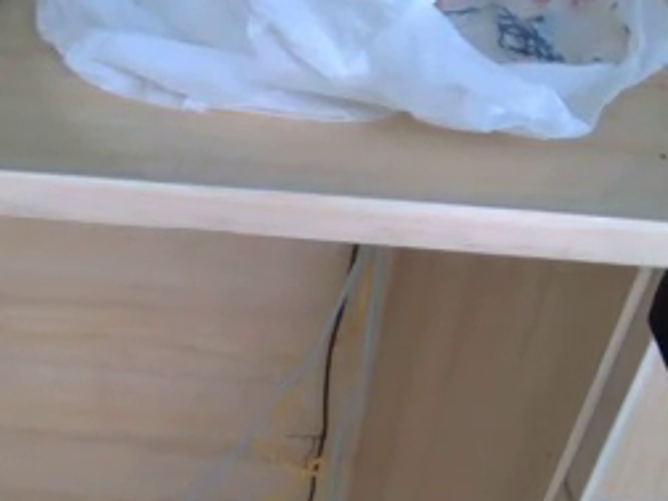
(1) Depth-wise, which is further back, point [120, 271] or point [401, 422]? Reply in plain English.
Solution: The farther one is point [120, 271].
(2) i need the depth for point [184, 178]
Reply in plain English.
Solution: Estimated at 11.7 inches.
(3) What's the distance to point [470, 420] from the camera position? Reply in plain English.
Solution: I'd say 21.5 inches.
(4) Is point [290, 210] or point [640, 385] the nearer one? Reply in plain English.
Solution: Point [290, 210] sits closer.
